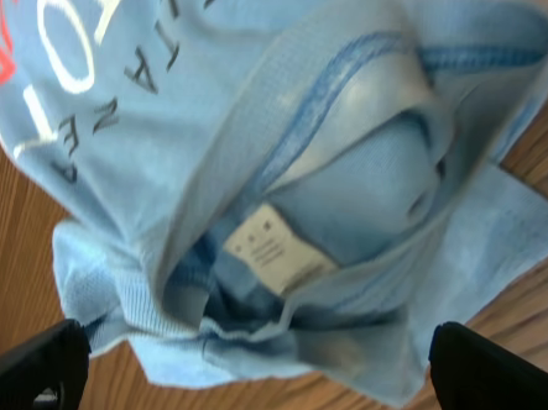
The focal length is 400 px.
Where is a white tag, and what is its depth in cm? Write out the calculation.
Location: (302, 261)
Opposite edges: (243, 223), (307, 281)
Span in the image = √((307 - 243)² + (281 - 223)²) = 86 px
Real span ≈ 2.8 cm
Depth = focal length · real span / span in the image = 400 · 2.8 / 86 = 13.0 cm
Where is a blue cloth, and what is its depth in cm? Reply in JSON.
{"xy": [205, 96], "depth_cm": 12.3}
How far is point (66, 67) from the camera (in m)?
0.15
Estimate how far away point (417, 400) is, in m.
0.17
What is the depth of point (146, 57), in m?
0.13
